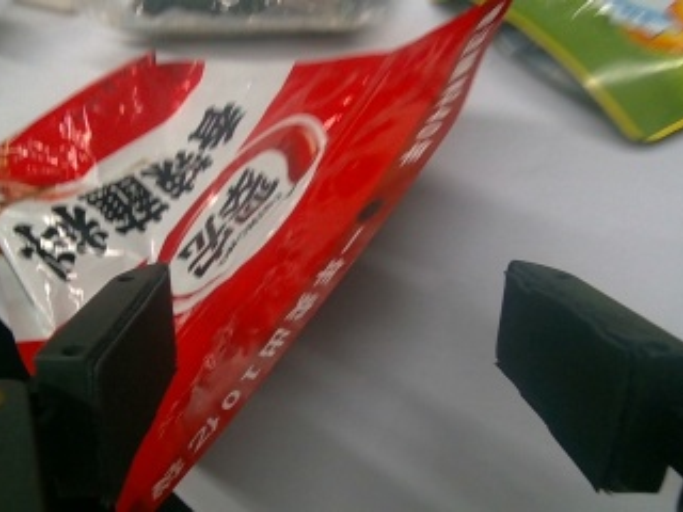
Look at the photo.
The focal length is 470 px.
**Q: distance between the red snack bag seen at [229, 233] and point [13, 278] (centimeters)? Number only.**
8.9

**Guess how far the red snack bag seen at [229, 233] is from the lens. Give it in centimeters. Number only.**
17.2

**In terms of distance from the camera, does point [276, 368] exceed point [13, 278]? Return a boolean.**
false

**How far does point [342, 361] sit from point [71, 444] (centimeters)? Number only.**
8.9

